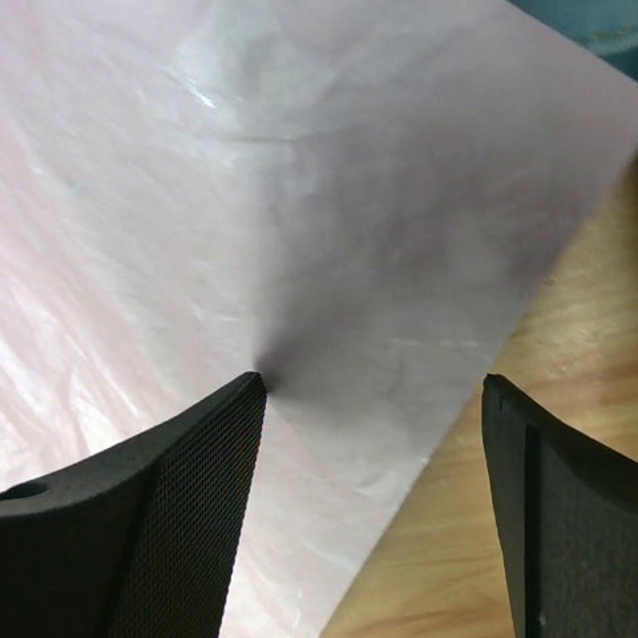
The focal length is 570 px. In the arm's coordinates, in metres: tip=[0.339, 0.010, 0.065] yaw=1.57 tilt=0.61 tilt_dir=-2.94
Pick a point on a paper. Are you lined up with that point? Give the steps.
Paper: at (178, 193)
Spot straight below the gripper: (397, 335)
Error right in the picture ≈ -0.072 m
Error up in the picture ≈ 0.047 m
Picture right, in the arm's axes = (cos(yaw), sin(yaw)) = (cos(1.57), sin(1.57)) = (0.001, 1.000)
Picture up, in the arm's axes = (-sin(yaw), cos(yaw)) = (-1.000, 0.001)
Move = error right × picture right + error up × picture up = -0.072 × (0.001, 1.000) + 0.047 × (-1.000, 0.001) = (-0.047, -0.072) m
New position = tip + move = (0.339, 0.010) + (-0.047, -0.072) = (0.292, -0.062) m
Distance to move = √((-0.047)² + (-0.072)²) = 0.086 m
Lined up (within 0.02 m)? 0.086 ≥ 0.02, so no
